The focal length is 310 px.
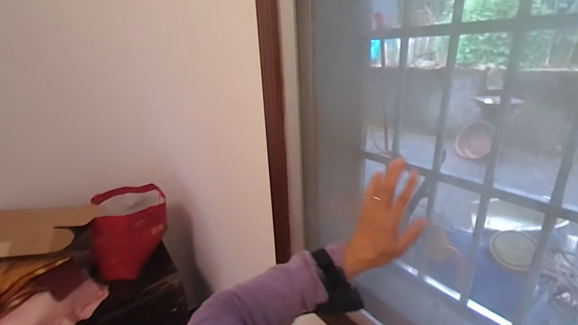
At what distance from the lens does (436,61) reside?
0.63 m

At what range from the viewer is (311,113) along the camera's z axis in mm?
649

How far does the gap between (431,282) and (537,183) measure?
14.35 inches

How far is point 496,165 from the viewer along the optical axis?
0.58 metres

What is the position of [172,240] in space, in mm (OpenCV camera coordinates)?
(-698, 470, 1824)

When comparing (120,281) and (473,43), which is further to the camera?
(120,281)

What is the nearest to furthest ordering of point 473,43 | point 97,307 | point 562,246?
point 473,43, point 97,307, point 562,246

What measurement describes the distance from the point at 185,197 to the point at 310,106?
1402 millimetres

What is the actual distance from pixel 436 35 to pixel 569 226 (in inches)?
57.37

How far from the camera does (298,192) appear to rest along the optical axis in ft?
2.30

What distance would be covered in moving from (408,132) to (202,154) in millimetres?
1362

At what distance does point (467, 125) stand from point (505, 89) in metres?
0.09

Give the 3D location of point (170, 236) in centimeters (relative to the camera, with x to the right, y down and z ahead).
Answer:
(-70.4, 44.1, 180.9)

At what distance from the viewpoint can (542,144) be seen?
518 mm

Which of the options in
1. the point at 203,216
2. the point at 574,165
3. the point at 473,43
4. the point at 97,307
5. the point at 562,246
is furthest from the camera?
the point at 203,216

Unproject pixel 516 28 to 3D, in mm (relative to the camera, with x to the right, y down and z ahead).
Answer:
(379, -223, 507)

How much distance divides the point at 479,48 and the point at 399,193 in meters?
0.33

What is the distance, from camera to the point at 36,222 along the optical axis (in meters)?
1.06

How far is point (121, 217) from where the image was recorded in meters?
1.20

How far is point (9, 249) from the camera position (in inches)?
40.37

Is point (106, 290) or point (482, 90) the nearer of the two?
point (482, 90)

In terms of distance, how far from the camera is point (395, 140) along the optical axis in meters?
0.75
